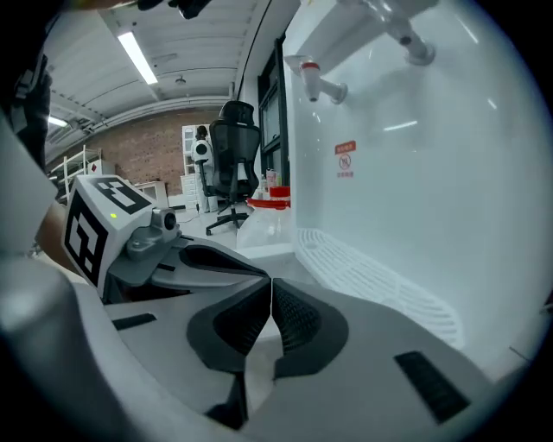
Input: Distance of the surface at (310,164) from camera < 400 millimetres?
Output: yes
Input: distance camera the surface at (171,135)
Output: 2268 millimetres
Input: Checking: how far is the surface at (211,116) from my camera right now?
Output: 2442 millimetres
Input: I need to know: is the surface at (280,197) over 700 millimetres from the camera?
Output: no
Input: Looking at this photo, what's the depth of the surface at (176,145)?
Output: 2378 millimetres
